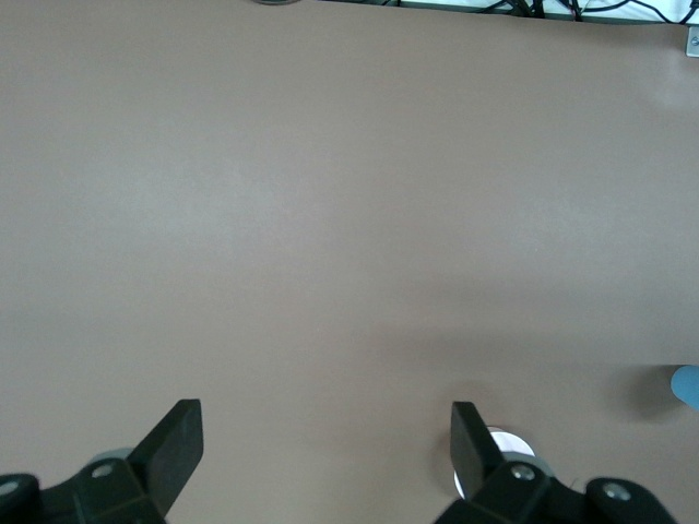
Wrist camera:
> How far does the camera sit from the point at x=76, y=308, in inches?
24.3 inches
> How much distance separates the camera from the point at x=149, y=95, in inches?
23.7 inches
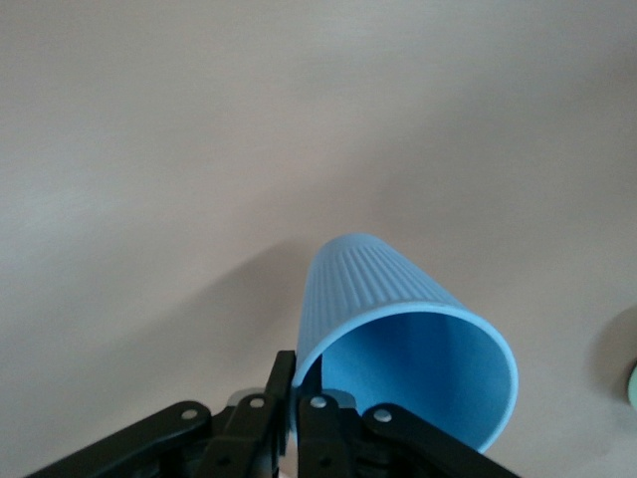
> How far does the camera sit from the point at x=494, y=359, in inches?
5.8 inches
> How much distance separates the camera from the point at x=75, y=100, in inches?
10.1 inches
